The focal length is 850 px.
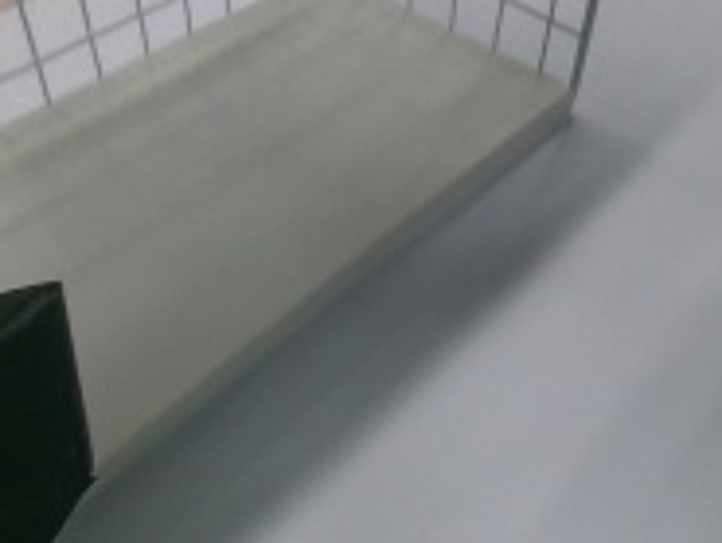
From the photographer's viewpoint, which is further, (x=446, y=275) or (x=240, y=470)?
(x=446, y=275)

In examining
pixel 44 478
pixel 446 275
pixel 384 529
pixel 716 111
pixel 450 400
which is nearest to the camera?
pixel 44 478

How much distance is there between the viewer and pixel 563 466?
25.7cm

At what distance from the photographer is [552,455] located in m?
0.260

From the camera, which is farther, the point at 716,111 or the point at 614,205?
the point at 716,111

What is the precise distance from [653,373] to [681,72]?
19.6 cm

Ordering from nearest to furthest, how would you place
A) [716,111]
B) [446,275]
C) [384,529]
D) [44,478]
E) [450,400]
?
1. [44,478]
2. [384,529]
3. [450,400]
4. [446,275]
5. [716,111]

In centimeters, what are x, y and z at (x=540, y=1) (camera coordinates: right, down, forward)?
(9.5, -14.1, 45.3)

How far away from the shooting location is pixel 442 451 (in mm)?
261

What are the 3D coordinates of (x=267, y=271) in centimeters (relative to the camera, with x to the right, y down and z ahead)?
(-3.1, 0.1, 29.2)

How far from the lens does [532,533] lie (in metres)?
0.241

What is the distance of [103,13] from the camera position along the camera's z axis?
1.410 ft

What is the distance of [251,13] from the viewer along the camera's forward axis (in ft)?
1.357

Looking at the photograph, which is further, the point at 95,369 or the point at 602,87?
the point at 602,87

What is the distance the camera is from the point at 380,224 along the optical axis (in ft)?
1.018

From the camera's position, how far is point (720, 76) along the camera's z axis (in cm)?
41.6

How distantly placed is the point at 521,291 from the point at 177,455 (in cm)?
13.5

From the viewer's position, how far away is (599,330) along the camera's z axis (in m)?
0.298

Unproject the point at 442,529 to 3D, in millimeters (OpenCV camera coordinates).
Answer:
(24, 75, 241)

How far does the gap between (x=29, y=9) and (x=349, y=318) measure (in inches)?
9.91

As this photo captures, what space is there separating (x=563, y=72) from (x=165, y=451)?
264 mm

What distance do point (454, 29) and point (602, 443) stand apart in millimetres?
246

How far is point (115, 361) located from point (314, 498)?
0.245ft
